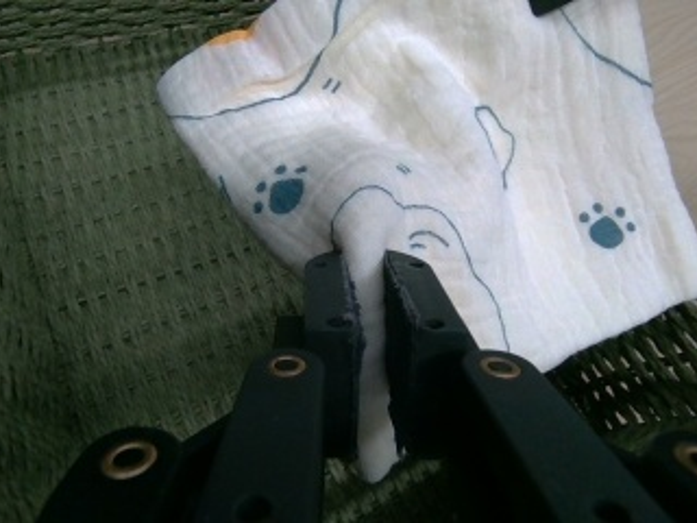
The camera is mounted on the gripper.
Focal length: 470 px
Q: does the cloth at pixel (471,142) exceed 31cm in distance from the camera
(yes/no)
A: No
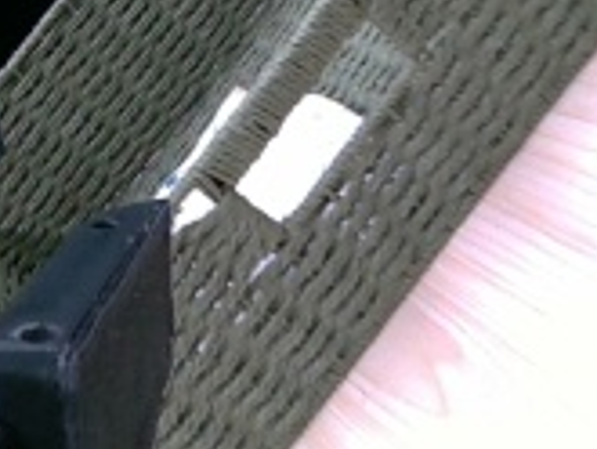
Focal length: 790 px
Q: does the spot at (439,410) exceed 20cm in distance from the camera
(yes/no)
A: Yes
